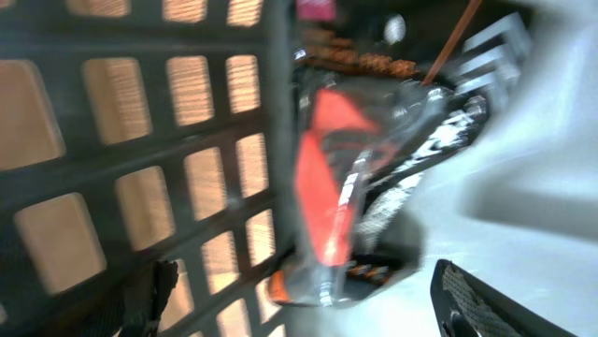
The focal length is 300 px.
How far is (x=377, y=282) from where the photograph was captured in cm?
11.5

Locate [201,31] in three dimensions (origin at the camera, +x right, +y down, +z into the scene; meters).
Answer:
(-0.032, -0.044, 0.097)

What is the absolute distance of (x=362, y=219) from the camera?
0.392 ft

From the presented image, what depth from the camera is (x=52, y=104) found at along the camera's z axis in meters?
0.07

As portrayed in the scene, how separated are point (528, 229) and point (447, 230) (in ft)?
0.08

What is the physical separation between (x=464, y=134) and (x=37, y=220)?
0.381ft

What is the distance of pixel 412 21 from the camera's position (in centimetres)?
9.1

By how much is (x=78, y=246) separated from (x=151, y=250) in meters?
0.02

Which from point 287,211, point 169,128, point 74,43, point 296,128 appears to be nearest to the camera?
point 74,43

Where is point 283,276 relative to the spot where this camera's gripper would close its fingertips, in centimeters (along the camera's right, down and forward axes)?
(-0.6, 1.4, 3.9)

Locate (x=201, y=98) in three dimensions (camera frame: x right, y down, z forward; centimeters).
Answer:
(-3.3, -2.4, 10.2)

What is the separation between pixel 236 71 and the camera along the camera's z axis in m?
0.11

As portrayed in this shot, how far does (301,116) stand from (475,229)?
7.8 centimetres

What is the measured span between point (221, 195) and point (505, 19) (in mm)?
104

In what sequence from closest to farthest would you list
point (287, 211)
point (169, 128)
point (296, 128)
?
point (169, 128), point (296, 128), point (287, 211)

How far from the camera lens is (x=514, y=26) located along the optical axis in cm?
7.8

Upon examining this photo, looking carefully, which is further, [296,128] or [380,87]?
[296,128]

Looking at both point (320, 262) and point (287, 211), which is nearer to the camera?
point (320, 262)

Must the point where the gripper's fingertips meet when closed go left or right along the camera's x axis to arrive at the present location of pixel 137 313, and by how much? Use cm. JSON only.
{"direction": "left", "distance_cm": 4.2}

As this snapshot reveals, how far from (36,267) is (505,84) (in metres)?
0.13

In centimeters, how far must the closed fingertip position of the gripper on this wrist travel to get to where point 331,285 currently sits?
2.2

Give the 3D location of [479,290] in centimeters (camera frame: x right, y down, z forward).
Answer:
(4.3, 2.9, 7.2)

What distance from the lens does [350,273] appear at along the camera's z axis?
0.379ft

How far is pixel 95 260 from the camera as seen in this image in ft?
0.28

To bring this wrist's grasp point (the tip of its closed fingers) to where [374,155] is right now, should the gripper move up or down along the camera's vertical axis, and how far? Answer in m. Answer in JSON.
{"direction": "up", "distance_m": 0.038}

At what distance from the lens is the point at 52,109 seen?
0.07m
